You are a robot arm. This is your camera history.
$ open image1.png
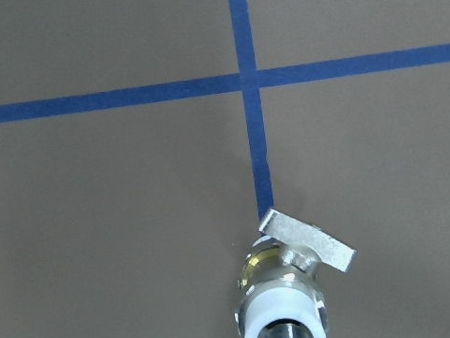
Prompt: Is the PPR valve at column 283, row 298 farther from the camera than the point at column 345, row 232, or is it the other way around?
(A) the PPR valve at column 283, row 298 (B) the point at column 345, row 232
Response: (B) the point at column 345, row 232

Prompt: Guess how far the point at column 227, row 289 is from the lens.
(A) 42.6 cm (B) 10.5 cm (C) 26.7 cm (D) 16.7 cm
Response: (C) 26.7 cm

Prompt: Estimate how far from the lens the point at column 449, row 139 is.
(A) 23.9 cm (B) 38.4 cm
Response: (A) 23.9 cm

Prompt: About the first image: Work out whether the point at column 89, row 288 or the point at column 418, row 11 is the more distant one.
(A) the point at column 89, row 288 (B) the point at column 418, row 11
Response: (A) the point at column 89, row 288

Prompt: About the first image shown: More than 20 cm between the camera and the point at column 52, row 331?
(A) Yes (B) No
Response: (A) Yes

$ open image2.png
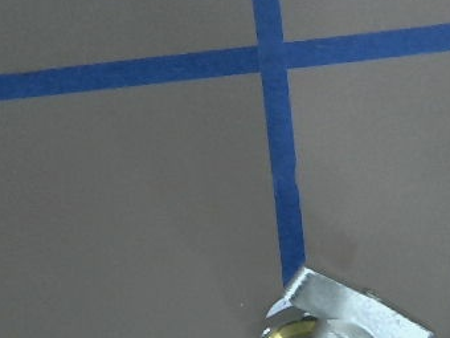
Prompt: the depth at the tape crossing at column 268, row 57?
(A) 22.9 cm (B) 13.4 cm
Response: (A) 22.9 cm

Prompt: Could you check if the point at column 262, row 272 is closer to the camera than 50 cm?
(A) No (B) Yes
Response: (B) Yes

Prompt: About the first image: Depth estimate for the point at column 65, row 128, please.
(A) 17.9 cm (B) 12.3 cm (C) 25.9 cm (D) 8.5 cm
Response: (C) 25.9 cm

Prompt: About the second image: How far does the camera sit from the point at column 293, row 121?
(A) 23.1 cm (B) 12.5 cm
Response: (A) 23.1 cm

